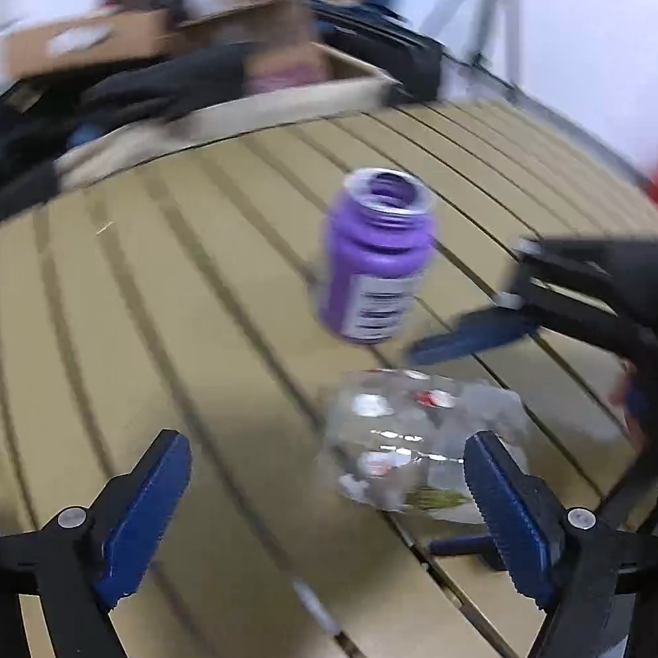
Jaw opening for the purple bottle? 54 mm
